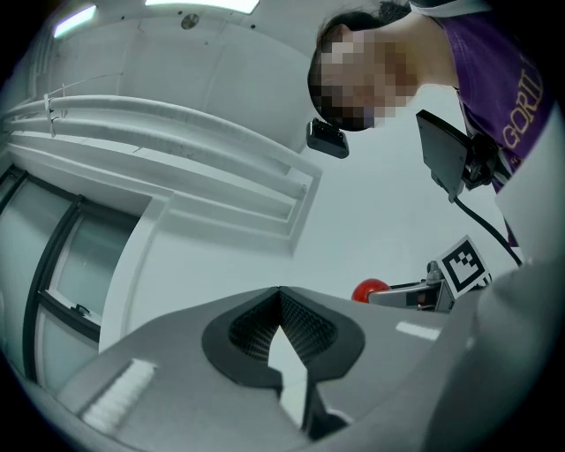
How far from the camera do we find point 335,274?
2.067 feet

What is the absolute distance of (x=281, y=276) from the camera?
870 mm

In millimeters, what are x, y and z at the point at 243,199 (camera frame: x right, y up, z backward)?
(-318, 212, -1064)

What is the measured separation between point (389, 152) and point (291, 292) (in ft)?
2.51

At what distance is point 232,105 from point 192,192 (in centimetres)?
150.4

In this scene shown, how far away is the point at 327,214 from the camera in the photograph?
0.80 metres

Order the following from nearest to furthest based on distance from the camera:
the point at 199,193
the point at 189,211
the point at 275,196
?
1. the point at 189,211
2. the point at 199,193
3. the point at 275,196

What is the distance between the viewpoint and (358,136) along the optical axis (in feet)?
2.25

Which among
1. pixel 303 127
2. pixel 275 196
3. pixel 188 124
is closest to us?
pixel 188 124

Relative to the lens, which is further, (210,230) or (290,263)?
(290,263)

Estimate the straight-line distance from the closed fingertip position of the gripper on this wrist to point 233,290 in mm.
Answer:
707

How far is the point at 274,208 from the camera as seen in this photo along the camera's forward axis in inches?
46.72

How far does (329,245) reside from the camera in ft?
2.36

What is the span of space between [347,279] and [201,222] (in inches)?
36.33

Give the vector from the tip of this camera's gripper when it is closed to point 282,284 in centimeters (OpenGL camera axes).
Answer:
(0.0, -34.9, -73.2)

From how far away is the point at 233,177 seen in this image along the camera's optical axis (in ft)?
3.22

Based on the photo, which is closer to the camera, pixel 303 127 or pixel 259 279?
pixel 259 279

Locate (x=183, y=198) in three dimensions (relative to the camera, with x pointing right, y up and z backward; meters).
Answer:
(-0.720, 0.194, -0.833)

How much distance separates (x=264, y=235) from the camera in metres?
1.01

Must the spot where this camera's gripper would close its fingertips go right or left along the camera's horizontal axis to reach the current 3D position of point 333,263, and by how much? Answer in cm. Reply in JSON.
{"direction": "right", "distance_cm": 26.6}

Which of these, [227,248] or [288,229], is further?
[288,229]

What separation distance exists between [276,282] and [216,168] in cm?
86.1

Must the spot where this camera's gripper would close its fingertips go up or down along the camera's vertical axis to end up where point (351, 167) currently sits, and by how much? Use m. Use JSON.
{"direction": "up", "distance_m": 0.395}

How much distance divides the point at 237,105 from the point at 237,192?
148.8 centimetres

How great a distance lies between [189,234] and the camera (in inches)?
28.60

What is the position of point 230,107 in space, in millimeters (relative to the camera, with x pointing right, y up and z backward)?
(-710, 1643, -1429)

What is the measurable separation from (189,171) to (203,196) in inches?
8.41
